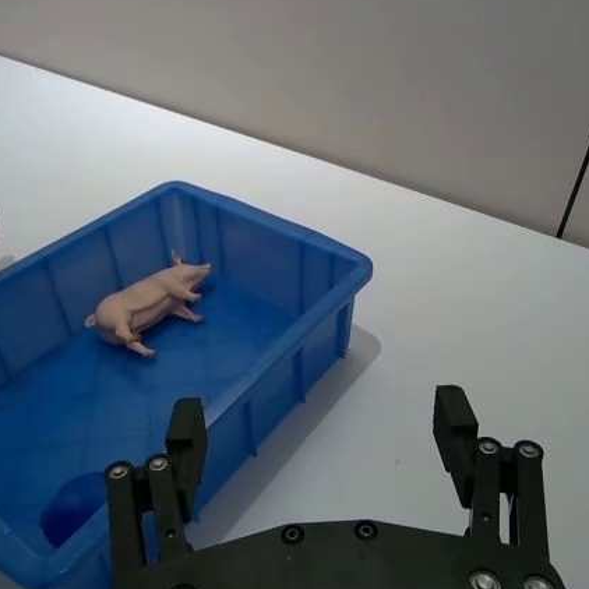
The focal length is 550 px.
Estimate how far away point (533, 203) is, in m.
0.493
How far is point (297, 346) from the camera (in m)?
0.289
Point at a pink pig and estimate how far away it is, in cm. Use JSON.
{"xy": [127, 311], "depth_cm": 35.8}
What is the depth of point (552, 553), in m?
0.269
